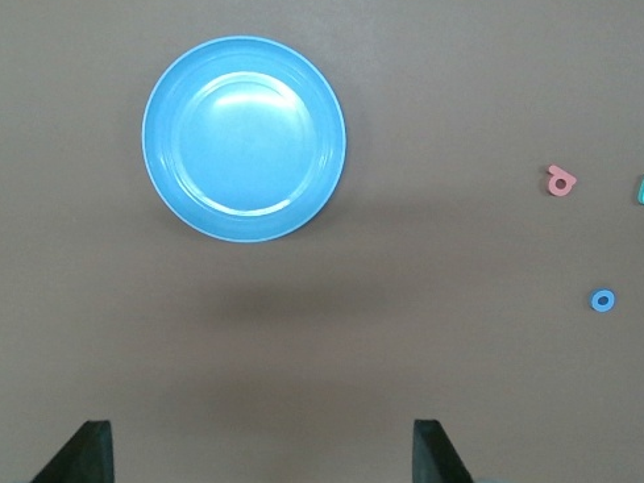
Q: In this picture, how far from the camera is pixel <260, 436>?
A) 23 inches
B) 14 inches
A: A) 23 inches
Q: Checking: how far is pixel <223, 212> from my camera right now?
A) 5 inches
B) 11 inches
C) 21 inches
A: C) 21 inches
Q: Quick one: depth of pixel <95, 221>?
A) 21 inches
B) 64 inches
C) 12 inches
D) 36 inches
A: A) 21 inches
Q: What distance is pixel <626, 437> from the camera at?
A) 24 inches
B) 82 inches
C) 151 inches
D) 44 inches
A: A) 24 inches
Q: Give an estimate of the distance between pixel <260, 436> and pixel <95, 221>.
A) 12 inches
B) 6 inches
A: A) 12 inches
